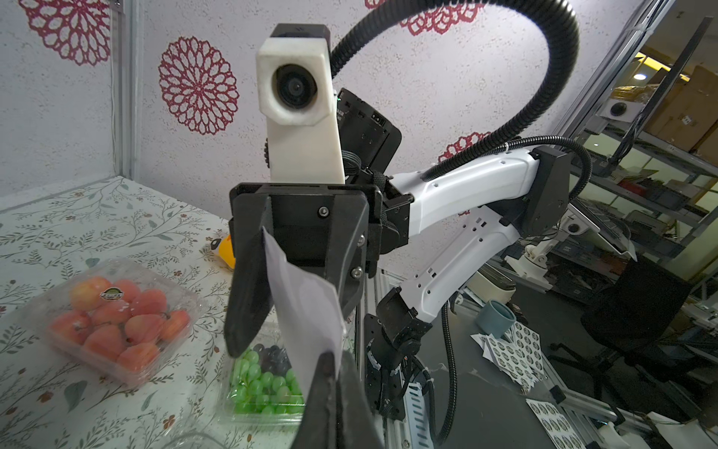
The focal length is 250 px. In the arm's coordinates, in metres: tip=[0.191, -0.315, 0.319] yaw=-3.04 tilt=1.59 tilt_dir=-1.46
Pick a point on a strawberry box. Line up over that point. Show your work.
Strawberry box: pixel (113, 322)
Going straight down, the gripper lands: below the image
Gap right in the image ~ -0.222 m
Gap up in the image ~ 0.170 m
Image right, in the arm's axes = (cos(yaw), sin(yaw)) = (cos(-3.04), sin(-3.04)) = (-0.995, -0.101)
Image up, in the arm's axes = (-sin(yaw), cos(yaw)) = (0.101, -0.995)
Move = gap right * image right + gap up * image up = -0.222 * (-0.995, -0.101) + 0.170 * (0.101, -0.995) = (0.238, -0.147) m
New position = tip + move = (0.191, -0.315) + (0.238, -0.147) = (0.429, -0.462) m
Distance to move = sqrt(0.238**2 + (-0.147)**2) = 0.280 m
Lined up to begin with (within 0.02 m)? 0.280 >= 0.02, so no
